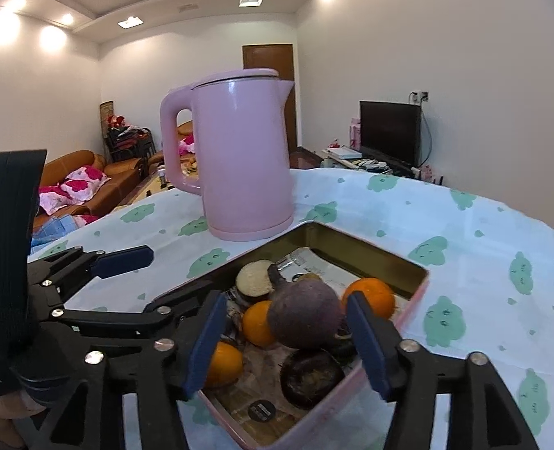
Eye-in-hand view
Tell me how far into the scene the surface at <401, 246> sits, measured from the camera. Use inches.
Around 12.1 inches.
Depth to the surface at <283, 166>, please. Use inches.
About 13.5 inches from the camera.
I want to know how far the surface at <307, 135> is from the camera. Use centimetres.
The depth is 385.9 centimetres.
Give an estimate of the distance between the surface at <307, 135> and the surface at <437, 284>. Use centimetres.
Approximately 394.0 centimetres.
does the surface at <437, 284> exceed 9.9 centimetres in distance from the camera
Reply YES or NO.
YES
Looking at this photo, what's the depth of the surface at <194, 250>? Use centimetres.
33.2 centimetres.
